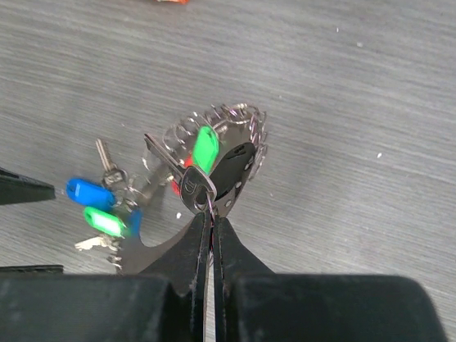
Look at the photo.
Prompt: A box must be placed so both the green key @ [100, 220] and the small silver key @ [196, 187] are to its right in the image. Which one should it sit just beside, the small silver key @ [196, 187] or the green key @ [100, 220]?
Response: The green key

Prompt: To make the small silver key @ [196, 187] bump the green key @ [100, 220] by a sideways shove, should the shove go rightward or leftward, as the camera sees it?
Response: Leftward

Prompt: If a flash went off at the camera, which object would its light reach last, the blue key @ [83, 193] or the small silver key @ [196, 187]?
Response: The blue key

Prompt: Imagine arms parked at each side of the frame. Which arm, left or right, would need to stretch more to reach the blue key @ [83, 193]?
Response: Right

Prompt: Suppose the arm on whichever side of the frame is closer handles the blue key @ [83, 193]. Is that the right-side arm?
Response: No

